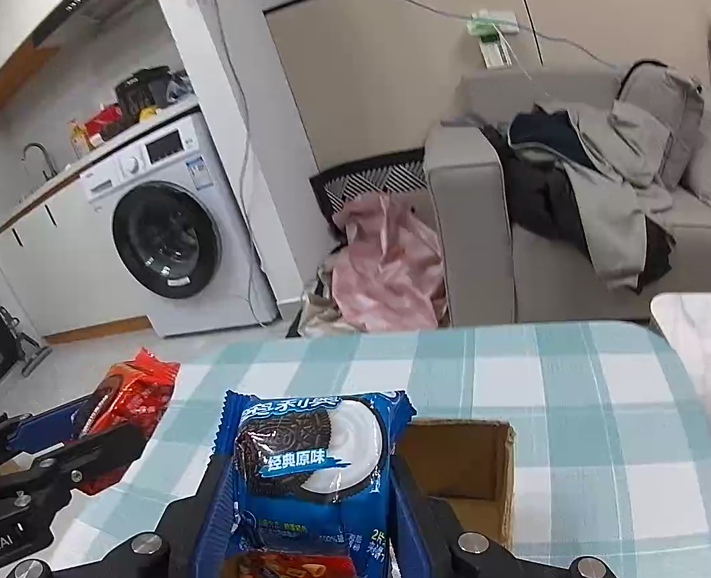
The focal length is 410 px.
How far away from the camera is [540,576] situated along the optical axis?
61mm

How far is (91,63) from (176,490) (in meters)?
2.433

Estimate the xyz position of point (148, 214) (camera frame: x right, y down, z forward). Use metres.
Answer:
(-0.833, -0.339, 1.527)

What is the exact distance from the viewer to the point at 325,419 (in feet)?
0.384

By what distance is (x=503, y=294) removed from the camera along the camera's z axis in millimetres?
1217

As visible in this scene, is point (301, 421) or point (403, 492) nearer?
point (403, 492)

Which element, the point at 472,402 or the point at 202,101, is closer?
the point at 472,402

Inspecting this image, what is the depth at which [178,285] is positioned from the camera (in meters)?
1.620

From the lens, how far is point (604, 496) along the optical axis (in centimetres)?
28.5

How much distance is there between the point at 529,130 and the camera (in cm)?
122.1

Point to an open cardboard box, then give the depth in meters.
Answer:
(463, 463), 0.287 meters

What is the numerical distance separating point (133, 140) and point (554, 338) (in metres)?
1.611

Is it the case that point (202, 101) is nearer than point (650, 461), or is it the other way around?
point (650, 461)

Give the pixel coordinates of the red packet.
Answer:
[136,392]

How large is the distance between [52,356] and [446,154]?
8.435ft

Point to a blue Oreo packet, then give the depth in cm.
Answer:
[314,459], 10.7 cm

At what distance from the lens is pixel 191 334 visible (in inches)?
73.65

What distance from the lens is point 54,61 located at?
1743 mm

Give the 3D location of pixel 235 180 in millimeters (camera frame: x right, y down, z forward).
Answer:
(-432, -415, 1456)

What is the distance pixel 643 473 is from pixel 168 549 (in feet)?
1.328
